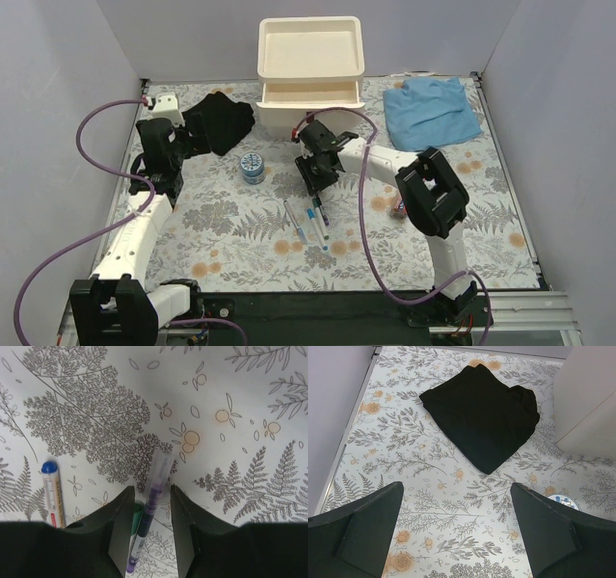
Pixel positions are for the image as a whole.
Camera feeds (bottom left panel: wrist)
With respect to the gripper, is the blue cap at (49, 467) located on the left or on the right?
Left

how much further forward from the fingertips to the blue cap at (49, 467)
Answer in cm.
Approx. 1.2 cm

